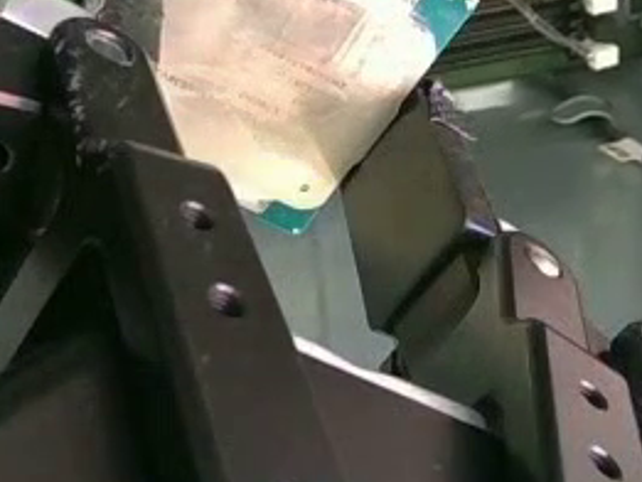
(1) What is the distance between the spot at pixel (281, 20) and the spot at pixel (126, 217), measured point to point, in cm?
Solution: Around 6.4 centimeters.
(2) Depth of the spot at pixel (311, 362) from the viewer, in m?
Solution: Its depth is about 0.090 meters.
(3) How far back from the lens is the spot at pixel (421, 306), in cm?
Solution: Approximately 13.0 centimeters.
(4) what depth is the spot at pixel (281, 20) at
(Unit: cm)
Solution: 13.9 centimeters, roughly.
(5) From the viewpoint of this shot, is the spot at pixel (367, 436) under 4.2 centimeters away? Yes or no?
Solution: no
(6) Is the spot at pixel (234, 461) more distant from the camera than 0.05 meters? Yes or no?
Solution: yes
